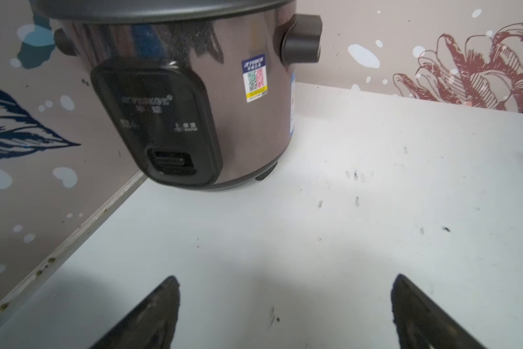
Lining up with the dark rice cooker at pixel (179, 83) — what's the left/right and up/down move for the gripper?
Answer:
left by 2.5in; up by 2.6in
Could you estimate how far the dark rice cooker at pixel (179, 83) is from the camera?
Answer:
5.3in
